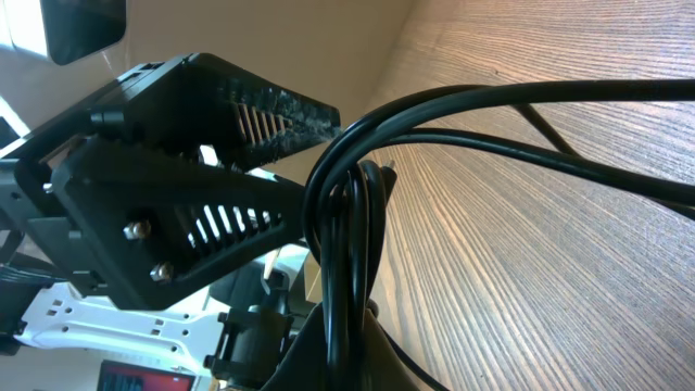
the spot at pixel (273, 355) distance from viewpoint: 378 mm
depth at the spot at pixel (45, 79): 120 mm
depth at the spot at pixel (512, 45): 346 mm
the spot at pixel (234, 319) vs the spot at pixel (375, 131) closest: the spot at pixel (375, 131)
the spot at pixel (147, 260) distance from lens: 116 mm
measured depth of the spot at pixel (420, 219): 405 mm
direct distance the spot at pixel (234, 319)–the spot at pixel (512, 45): 406 mm
